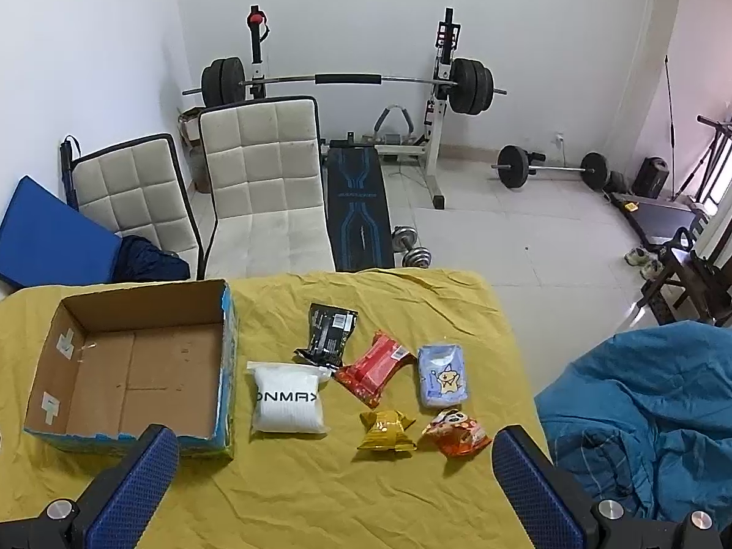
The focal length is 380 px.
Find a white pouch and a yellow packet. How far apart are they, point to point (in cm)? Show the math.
White pouch: pixel (288, 399), depth ≈ 52.6 cm
Yellow packet: pixel (387, 433), depth ≈ 49.5 cm
Difference in the image plane ≈ 14.3 cm
Depth difference = 52.6 - 49.5 = 3.1 cm
Total distance = √(difference in the image plane² + depth difference²) = √(14.3² + 3.1²) = 14.6 cm
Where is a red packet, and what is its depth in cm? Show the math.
Pixel: (376, 371)
Edges: (352, 394), (396, 341)
Apparent size = √((396 - 352)² + (394 - 341)²) = 69 px
Real size ≈ 11.1 cm
Distance = focal length · real size / apparent size = 380 · 11.1 / 69 = 61.1 cm
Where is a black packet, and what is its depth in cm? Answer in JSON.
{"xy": [327, 332], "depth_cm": 63.4}
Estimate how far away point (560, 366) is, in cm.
142.3
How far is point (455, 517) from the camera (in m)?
0.456
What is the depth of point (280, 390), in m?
0.532
